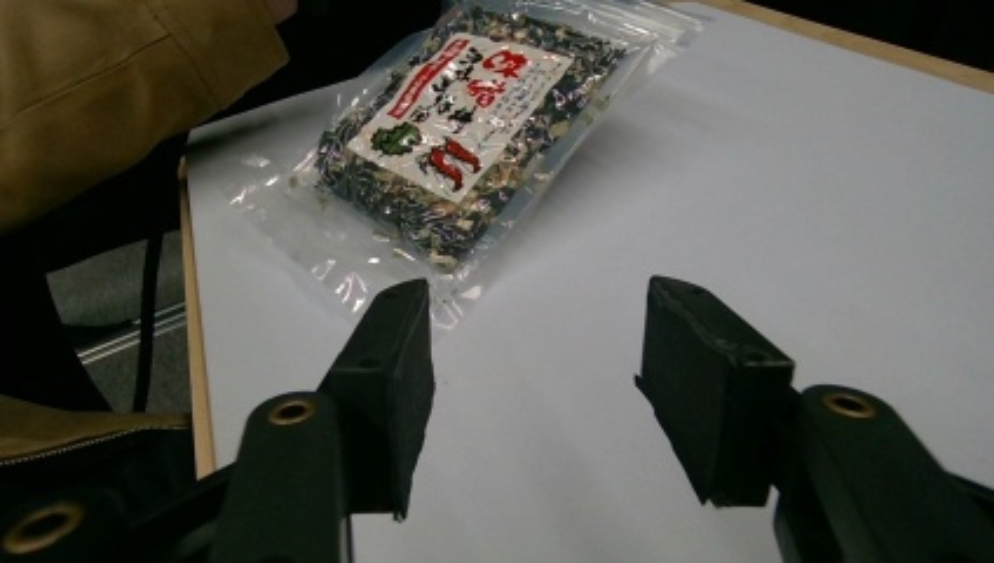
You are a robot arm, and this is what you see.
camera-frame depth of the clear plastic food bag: 12.1 inches.
